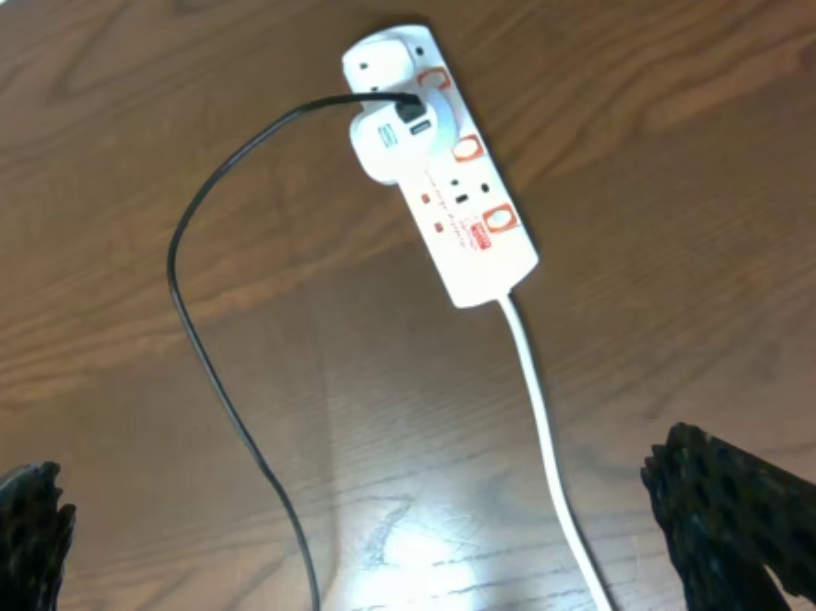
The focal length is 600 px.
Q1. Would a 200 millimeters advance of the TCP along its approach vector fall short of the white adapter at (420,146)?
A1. Yes

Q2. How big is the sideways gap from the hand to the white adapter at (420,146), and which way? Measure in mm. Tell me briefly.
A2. Should be 53 millimeters to the right.

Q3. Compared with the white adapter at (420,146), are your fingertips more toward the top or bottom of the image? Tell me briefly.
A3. The fingertips are closer to the bottom edge than the white adapter at (420,146).

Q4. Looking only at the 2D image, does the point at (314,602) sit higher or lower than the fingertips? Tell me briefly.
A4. The point at (314,602) is lower in the 2D image.

